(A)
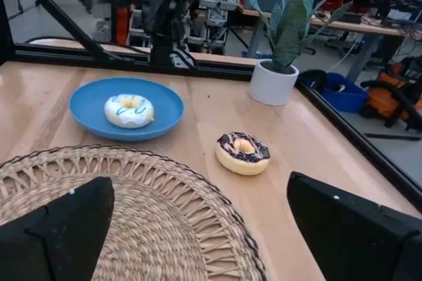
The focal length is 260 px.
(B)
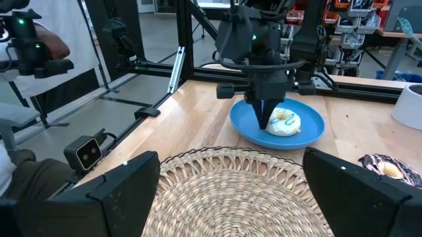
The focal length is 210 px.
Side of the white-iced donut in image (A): left.
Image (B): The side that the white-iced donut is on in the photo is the right.
